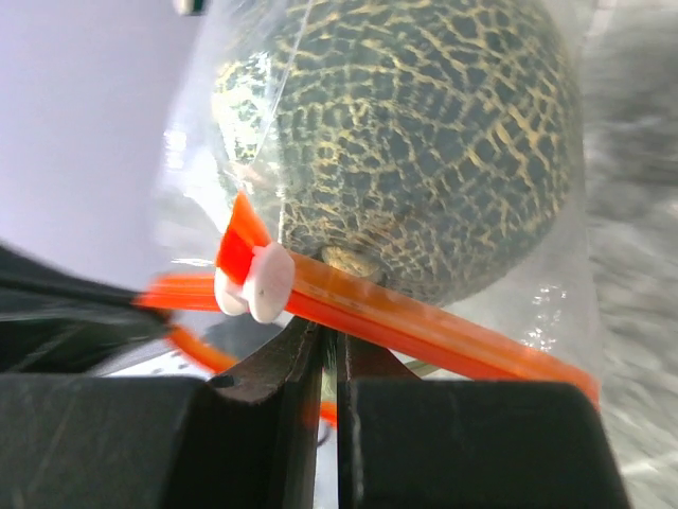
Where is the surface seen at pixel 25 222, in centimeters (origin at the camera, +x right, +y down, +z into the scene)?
(-47.3, -4.4, 60.7)

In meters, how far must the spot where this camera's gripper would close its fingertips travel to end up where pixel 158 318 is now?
0.077

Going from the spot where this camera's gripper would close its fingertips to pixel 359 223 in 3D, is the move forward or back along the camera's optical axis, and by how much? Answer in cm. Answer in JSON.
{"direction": "back", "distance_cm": 4.1}

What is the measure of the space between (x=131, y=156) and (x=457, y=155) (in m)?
0.647

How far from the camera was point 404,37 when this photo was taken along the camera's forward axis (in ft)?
0.326

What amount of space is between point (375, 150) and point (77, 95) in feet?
2.027

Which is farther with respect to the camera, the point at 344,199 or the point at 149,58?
the point at 149,58

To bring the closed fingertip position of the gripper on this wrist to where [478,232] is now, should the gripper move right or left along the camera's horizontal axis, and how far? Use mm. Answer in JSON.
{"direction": "right", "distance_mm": 41}

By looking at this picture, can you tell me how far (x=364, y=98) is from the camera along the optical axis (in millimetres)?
99

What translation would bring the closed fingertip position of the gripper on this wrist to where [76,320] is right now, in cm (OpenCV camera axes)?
(-10.3, 0.9, 1.6)

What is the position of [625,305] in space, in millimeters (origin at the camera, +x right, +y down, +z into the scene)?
(143, 27, 211)

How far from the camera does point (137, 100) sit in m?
0.593

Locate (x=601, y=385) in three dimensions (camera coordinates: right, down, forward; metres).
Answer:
(0.142, 0.074, 0.230)

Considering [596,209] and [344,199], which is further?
[596,209]

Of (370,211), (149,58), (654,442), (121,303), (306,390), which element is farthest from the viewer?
(149,58)

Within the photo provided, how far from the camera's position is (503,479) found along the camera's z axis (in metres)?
0.029

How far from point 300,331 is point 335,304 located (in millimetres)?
11

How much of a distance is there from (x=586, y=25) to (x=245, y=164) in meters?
0.191

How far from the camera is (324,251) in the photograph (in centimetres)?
11.5

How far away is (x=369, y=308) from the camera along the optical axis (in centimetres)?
10.8

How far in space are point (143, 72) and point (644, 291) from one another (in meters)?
0.634

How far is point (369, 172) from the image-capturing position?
10.3 cm

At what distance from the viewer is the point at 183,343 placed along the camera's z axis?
0.187m

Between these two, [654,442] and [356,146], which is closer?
[356,146]

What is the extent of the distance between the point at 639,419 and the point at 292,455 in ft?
0.745

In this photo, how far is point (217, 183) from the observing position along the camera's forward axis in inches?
4.35

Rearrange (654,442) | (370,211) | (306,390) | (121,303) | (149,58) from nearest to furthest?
(306,390) → (370,211) → (121,303) → (654,442) → (149,58)
